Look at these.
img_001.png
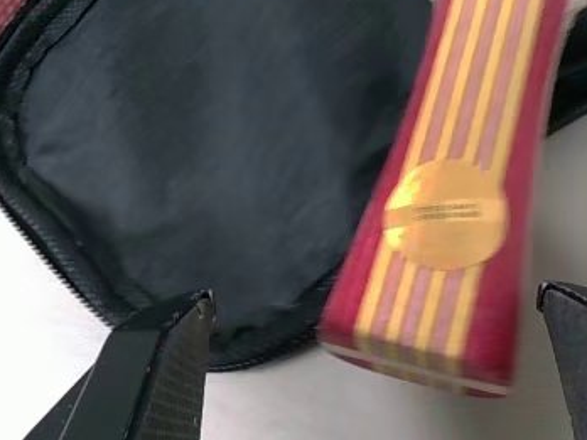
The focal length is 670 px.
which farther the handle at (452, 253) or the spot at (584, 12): the spot at (584, 12)
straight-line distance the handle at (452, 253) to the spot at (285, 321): 2 inches
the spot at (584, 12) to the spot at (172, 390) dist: 5 inches
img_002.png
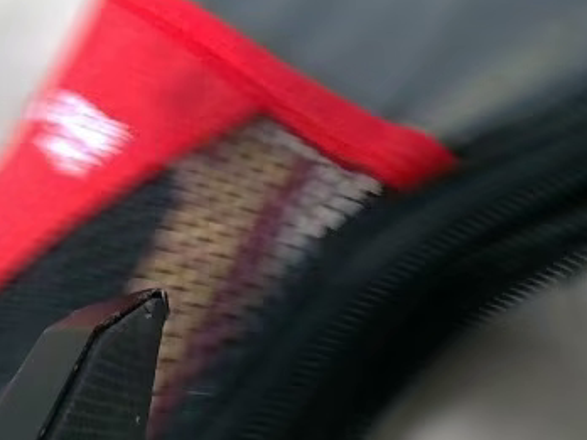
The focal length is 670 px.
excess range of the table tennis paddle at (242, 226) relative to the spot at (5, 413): 3 inches
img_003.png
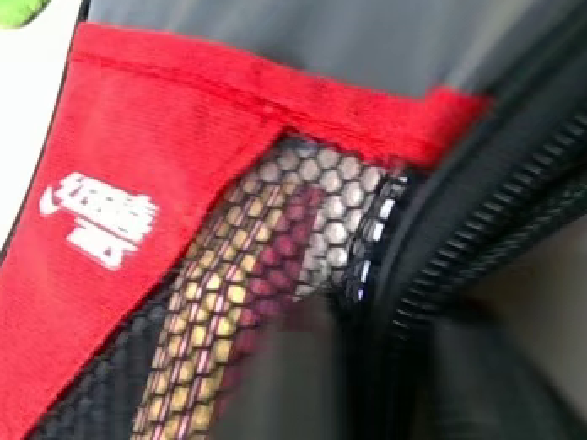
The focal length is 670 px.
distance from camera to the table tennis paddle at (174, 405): 4 inches
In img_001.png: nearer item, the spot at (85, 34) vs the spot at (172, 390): the spot at (172, 390)
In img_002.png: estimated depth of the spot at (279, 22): 6 inches
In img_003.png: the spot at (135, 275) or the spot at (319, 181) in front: the spot at (319, 181)
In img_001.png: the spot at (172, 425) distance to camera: 3 inches
